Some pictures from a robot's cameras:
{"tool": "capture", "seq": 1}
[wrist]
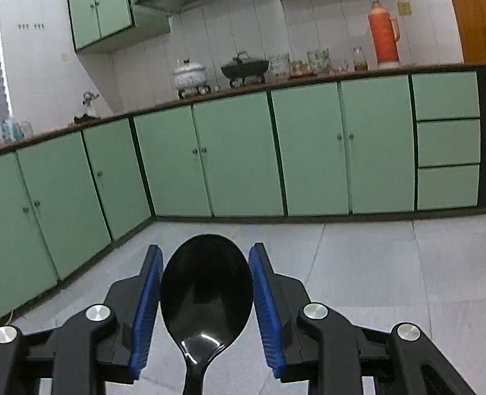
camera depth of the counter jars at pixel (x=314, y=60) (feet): 5.0
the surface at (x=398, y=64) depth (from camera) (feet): 4.4
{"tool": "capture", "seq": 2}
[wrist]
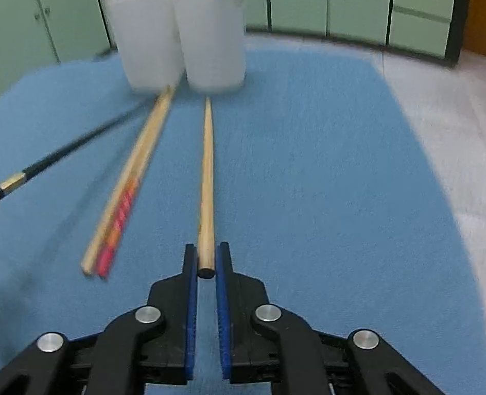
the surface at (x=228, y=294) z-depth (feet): 0.3
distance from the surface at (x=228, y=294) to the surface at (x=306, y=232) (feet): 0.4
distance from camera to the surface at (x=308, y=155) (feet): 0.8
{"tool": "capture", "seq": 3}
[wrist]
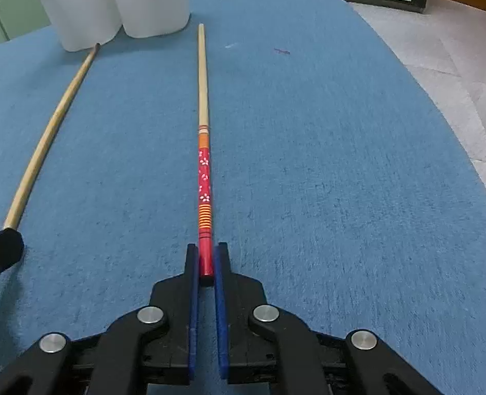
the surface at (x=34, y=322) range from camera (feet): 0.4
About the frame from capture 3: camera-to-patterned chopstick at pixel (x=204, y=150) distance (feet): 0.5
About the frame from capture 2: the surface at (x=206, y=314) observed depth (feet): 0.6
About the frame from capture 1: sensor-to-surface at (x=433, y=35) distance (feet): 5.1
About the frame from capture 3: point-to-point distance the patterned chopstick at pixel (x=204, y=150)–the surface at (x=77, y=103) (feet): 0.4
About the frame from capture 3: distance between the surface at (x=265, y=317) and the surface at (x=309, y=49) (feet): 0.7
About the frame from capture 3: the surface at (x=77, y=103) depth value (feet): 0.7
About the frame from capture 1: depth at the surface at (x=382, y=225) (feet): 5.1
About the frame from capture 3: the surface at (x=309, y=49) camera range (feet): 0.7
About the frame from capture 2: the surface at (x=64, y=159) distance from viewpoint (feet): 0.9
